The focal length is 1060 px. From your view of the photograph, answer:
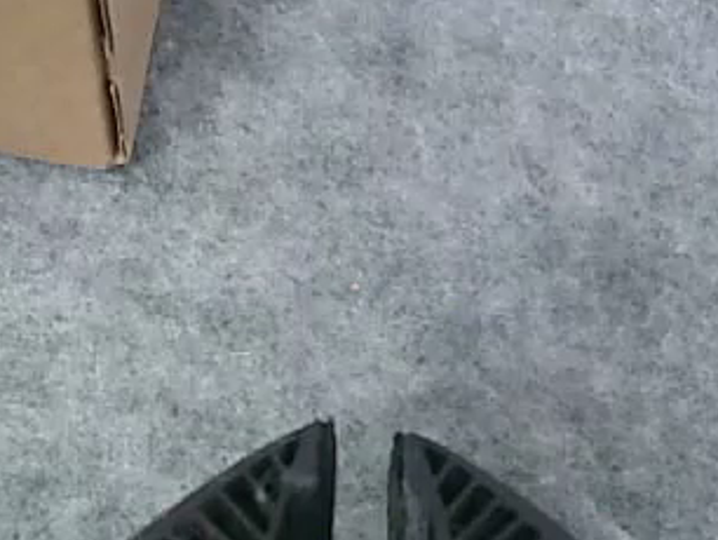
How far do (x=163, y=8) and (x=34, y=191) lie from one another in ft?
0.139

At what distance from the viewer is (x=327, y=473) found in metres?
0.126

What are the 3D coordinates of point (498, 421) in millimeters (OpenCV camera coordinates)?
(24, 26, 178)

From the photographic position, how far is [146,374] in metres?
0.175

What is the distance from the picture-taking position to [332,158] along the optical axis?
0.193 meters

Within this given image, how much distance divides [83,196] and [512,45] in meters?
0.085

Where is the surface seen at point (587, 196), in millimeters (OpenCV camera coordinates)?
(43, -14, 196)

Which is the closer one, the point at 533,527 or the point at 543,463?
the point at 533,527

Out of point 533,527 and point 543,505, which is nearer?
point 533,527

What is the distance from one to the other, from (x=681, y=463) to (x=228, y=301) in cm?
8.2

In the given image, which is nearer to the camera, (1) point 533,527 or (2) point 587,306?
(1) point 533,527

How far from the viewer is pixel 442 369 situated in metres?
0.180

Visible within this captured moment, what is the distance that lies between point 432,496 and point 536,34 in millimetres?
115

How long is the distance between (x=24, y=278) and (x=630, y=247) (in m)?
0.106

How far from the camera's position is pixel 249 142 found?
0.192m

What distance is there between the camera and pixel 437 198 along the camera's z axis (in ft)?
0.631

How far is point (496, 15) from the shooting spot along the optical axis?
8.19 inches

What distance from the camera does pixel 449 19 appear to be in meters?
0.206

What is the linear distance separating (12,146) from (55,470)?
0.053m

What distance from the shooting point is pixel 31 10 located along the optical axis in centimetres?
14.5

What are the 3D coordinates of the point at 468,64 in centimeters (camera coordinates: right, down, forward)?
(2.1, -4.0, 20.3)
